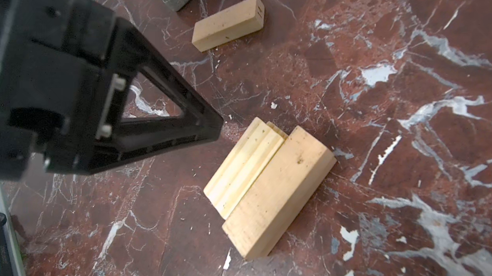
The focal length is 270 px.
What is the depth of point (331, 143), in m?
0.179
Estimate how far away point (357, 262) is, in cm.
14.9
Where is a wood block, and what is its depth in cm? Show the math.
Location: (275, 199)
Edges: (238, 249), (317, 141)
Span in pixels = sqrt((317 - 238)**2 + (249 - 141)**2) = 134 px
Actual span ~ 7.4 cm
Depth = focal length * actual span / span in pixels = 270 * 7.4 / 134 = 14.9 cm
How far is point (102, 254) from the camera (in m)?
0.254
